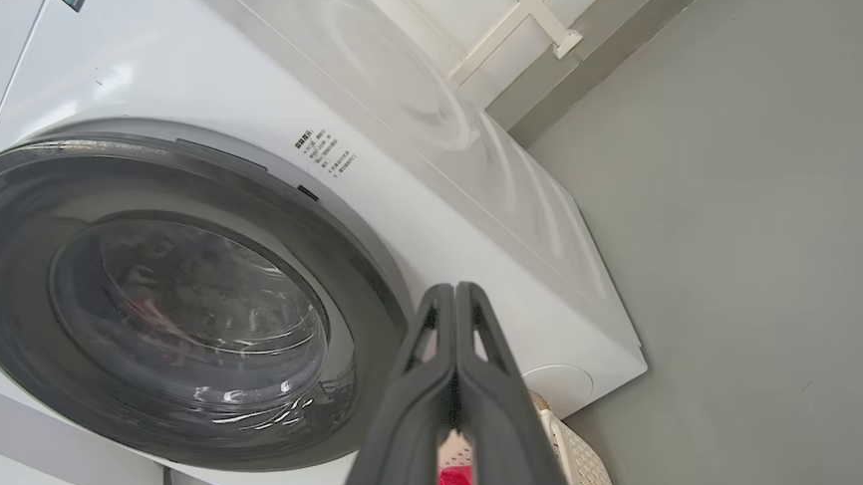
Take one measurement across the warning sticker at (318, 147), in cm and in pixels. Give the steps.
Actual size ≈ 4.5 cm
Opposite edges: (302, 134), (345, 170)
Size in the image = √((345 - 302)² + (170 - 134)²) = 56 px
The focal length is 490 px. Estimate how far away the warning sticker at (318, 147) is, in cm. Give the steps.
Depth = focal length · actual size / size in the image = 490 · 4.5 / 56 = 39.4 cm
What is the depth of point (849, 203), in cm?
53.4
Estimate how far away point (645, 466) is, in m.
0.542
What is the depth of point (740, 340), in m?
0.544
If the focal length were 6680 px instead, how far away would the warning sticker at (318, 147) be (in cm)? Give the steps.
Depth = focal length · actual size / size in the image = 6680 · 4.5 / 56 = 536.8 cm
